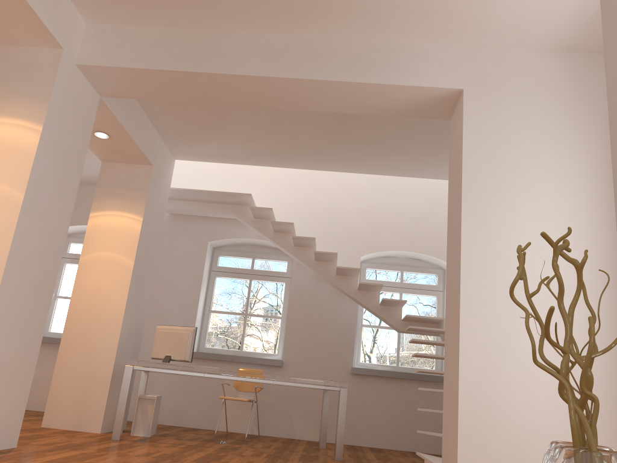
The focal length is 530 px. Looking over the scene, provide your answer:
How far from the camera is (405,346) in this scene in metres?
9.53

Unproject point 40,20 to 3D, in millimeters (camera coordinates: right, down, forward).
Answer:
(-1949, -1534, 3880)

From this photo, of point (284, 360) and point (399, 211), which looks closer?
point (284, 360)

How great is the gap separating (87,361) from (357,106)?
3860 mm

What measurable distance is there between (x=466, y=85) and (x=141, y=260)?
13.3 feet

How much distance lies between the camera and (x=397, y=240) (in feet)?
26.0

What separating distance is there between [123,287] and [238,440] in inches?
87.4

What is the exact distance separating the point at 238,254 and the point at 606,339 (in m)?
5.66

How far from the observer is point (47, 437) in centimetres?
476

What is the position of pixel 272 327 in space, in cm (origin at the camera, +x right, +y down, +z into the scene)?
(-66, 174, 972)

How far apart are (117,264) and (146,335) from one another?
6.63 ft

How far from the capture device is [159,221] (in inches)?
264

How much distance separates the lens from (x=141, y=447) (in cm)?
472

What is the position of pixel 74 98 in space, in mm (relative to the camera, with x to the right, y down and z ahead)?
(-1938, -1100, 4423)

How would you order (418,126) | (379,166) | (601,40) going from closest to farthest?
(601,40) < (418,126) < (379,166)

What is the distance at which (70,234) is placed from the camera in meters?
8.53

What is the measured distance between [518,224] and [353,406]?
4.29m

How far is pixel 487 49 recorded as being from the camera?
4.28 meters

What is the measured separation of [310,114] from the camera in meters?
5.61

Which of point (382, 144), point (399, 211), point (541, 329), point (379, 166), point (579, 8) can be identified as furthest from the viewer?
point (399, 211)

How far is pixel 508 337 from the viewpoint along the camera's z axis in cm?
362

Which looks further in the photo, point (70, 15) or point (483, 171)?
point (70, 15)

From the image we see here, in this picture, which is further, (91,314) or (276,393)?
(276,393)
